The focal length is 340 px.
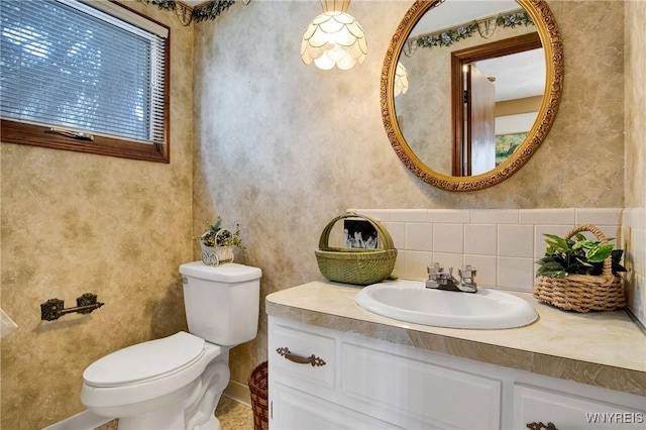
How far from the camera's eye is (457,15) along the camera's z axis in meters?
1.31

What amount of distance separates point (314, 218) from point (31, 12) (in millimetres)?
1580

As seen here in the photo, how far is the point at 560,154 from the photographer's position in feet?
3.78

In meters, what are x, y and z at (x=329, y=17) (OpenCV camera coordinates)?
(0.03, -0.76, 1.31)

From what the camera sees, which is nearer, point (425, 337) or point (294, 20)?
point (425, 337)

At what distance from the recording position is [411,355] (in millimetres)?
840

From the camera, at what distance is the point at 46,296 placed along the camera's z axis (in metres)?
1.57

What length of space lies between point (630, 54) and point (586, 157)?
313mm

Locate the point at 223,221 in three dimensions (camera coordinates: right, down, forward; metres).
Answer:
(-0.60, 0.04, 2.04)

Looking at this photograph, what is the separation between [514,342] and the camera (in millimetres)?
743

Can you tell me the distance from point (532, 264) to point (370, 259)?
56 centimetres

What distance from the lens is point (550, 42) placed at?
3.77 ft

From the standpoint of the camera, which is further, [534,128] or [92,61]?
[92,61]

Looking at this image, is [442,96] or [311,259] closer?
[442,96]

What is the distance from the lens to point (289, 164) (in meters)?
1.77

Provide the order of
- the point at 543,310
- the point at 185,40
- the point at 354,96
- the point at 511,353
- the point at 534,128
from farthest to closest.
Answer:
1. the point at 185,40
2. the point at 354,96
3. the point at 534,128
4. the point at 543,310
5. the point at 511,353

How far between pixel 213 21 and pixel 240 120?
0.69 meters

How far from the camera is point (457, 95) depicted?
51.6 inches

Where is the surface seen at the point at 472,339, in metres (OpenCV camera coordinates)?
(0.34, 0.28, 0.76)

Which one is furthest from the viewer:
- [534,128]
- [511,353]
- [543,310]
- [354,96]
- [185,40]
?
[185,40]

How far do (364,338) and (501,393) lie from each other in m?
0.33

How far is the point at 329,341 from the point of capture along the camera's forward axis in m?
0.97

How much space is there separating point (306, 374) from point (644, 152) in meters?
1.09
